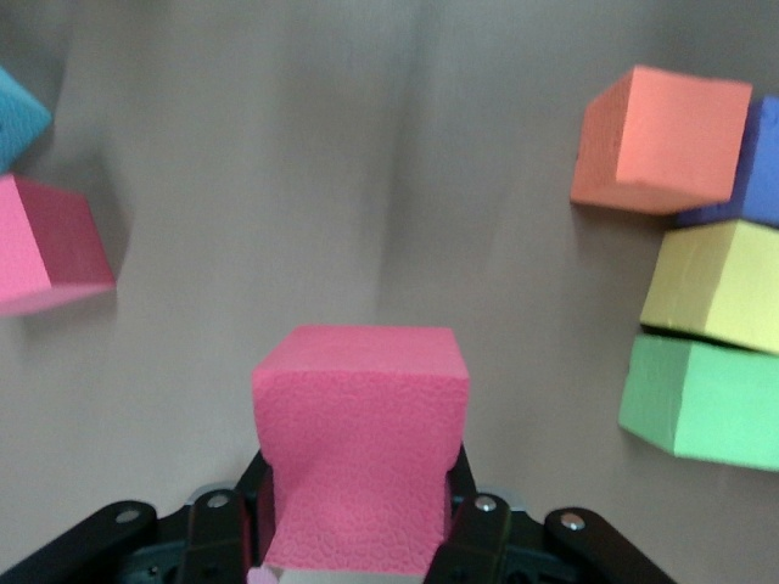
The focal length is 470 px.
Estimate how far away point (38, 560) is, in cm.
9.3
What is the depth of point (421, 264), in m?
0.302
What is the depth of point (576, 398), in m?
0.306
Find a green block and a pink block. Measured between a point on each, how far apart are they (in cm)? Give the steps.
Green block: at (701, 400), depth ≈ 24.7 cm
Pink block: at (360, 404), depth ≈ 12.8 cm
Gap in the image plane ≈ 17.3 cm
Depth gap = 24.7 - 12.8 = 11.9 cm
Total distance = √(gap in the image plane² + depth gap²) = √(17.3² + 11.9²) = 21.0 cm
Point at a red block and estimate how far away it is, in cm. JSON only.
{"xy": [663, 130], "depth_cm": 24.0}
